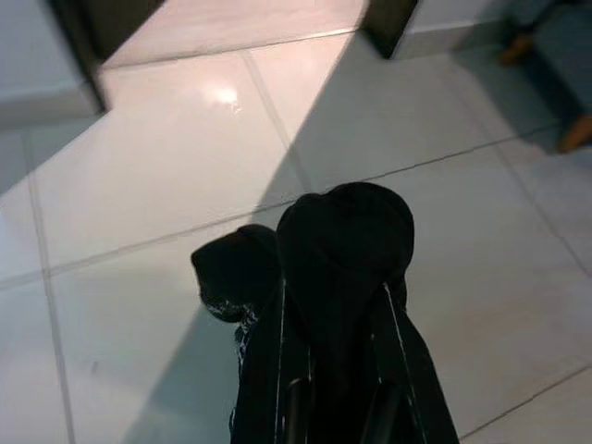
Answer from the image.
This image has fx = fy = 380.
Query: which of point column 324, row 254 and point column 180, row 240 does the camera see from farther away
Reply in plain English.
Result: Point column 180, row 240 is more distant.
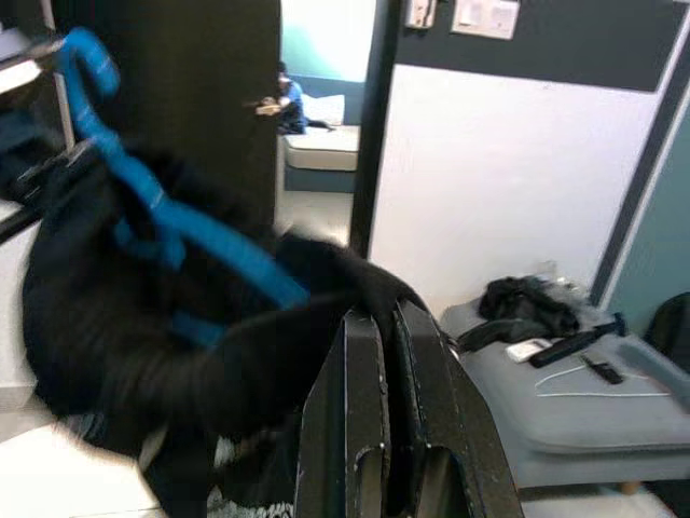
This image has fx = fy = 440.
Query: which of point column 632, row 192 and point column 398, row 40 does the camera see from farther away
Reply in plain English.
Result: Point column 632, row 192 is more distant.
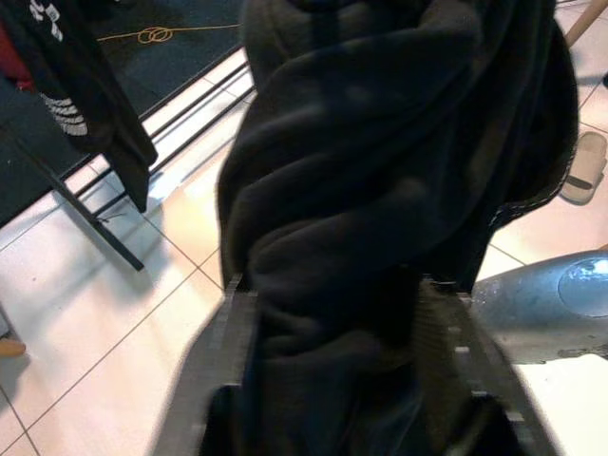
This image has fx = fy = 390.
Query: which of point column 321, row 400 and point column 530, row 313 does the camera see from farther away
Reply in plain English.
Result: Point column 530, row 313 is more distant.
